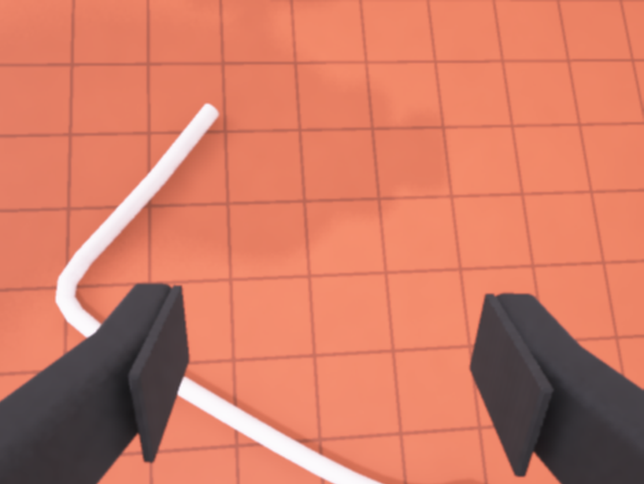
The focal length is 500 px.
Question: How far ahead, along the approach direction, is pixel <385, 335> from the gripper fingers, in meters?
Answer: Around 0.081 m to go.

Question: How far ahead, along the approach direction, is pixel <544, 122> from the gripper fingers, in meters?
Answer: Around 0.149 m to go.

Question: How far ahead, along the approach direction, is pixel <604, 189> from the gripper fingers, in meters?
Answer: Around 0.132 m to go.

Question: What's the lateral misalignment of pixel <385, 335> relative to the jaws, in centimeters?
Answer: 2.7 cm right, approximately.

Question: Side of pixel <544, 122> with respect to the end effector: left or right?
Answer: Pixel <544, 122>? right.

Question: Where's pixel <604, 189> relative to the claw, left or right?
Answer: Pixel <604, 189>? right.

